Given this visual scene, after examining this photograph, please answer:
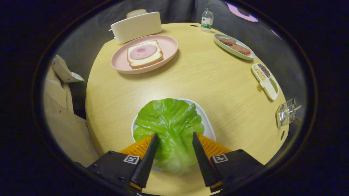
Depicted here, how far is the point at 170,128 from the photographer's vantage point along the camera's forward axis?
0.445 ft

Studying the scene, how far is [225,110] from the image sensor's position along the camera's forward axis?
0.173 meters

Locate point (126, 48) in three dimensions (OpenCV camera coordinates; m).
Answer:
(-0.178, -0.215, 0.218)

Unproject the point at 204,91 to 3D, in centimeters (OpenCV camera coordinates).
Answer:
(6.2, -2.6, 19.0)

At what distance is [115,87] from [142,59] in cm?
10.9

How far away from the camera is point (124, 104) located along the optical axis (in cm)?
17.3

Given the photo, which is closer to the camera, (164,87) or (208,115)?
(208,115)

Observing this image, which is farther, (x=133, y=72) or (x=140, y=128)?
(x=133, y=72)

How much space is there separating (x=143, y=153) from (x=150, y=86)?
6.13 inches

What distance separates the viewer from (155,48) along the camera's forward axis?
0.204m

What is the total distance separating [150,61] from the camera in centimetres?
18.7

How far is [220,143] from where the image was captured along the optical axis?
147mm

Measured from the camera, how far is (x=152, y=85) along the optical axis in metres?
0.193

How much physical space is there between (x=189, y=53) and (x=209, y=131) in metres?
0.252

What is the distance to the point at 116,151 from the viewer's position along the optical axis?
0.438 ft

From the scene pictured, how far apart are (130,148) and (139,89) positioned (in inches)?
5.70

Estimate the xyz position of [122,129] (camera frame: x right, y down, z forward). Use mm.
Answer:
(-114, 66, 154)

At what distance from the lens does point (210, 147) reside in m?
0.093

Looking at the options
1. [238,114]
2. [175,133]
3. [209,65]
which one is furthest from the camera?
[209,65]

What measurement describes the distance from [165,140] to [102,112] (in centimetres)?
17.6

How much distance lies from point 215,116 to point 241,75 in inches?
6.97

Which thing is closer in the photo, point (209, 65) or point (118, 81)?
point (118, 81)

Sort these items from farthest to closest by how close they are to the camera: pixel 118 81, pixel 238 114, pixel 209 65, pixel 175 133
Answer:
pixel 209 65 > pixel 118 81 > pixel 238 114 > pixel 175 133
